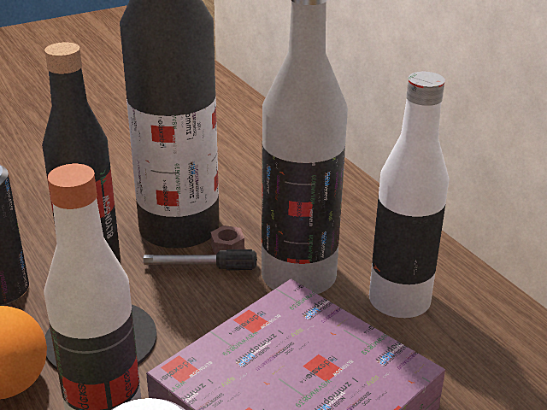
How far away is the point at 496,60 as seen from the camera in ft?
3.23

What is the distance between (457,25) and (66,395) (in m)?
0.67

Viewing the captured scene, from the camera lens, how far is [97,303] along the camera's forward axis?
1.861 ft

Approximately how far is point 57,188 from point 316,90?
0.26 m

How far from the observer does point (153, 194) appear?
0.83 metres

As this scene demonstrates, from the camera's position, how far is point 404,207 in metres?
0.71

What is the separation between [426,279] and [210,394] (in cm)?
24.2

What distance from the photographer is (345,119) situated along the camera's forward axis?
724 mm

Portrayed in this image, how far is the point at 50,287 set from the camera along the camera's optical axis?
0.57m

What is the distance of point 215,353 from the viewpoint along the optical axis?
2.189 ft

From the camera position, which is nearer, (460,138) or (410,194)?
(410,194)

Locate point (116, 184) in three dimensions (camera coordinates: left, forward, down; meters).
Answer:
(0.185, 0.973, -0.025)

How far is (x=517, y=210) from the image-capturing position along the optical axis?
1.02 meters

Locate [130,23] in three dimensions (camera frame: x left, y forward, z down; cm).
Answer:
(13.0, 75.0, -16.5)

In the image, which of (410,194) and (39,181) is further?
(39,181)

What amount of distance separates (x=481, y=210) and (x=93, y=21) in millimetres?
750

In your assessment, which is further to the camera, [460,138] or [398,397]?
[460,138]
